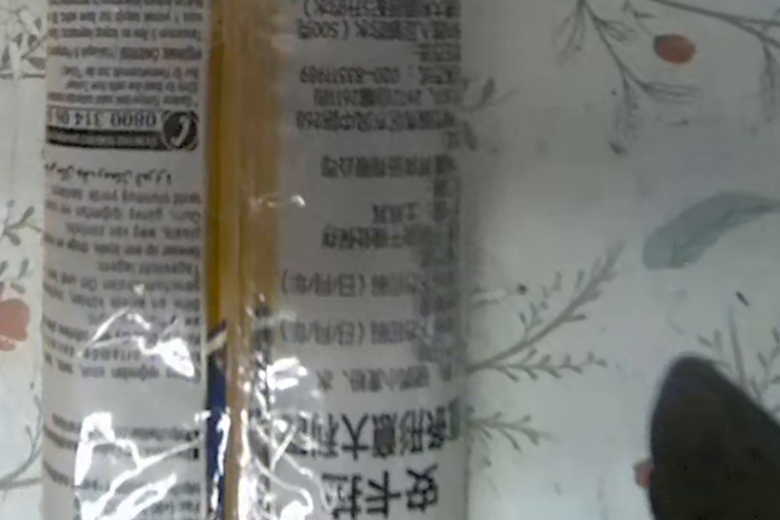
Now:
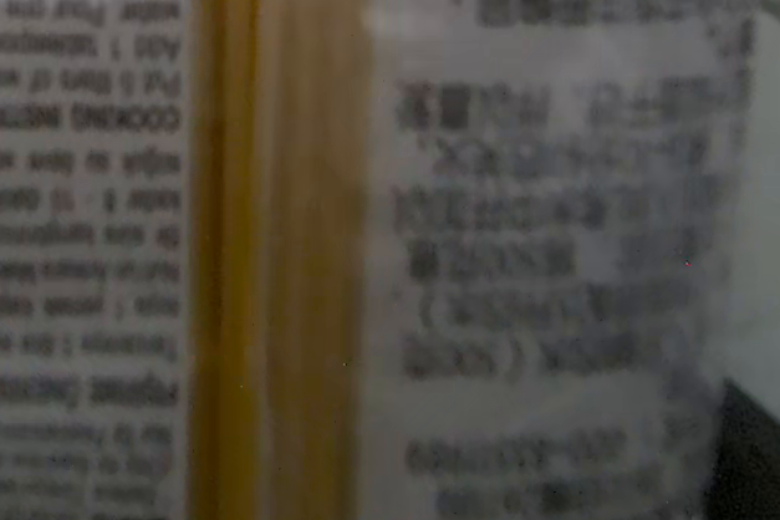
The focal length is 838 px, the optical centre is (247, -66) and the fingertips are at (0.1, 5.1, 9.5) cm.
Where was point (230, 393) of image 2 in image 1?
[224, 50]
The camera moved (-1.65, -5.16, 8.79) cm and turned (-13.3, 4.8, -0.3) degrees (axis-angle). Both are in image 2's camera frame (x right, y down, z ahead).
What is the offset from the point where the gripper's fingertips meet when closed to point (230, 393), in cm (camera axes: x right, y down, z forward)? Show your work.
In image 1: (224, 50)
Lens distortion: small
With the camera's turn undone = (224, 50) rotated by (13.3, -4.8, 0.3) degrees = (153, -146)
Disparity in y = -146 - 393 = -539 px
Pixels from centre = -146 - (-66) = -80 px
Depth = (focal length * move down - pixels from centre * move ahead) / disparity = (838 * (-5.16) - (-80) * 8.79) / (-539) = (-4324.08 - (-703.2)) / (-539) = -3620.88 / (-539) = 6.7 cm
Right of the camera ≈ -0.1 cm
Down from the camera ≈ 3.4 cm
From the fingertips = (right, down, depth) - fingertips = (-0.1, 3.4, 6.7) - (0.1, 5.1, 9.5) = (-0.2, -1.7, -2.8) cm
If I closed now, would that point be between the fingertips? no
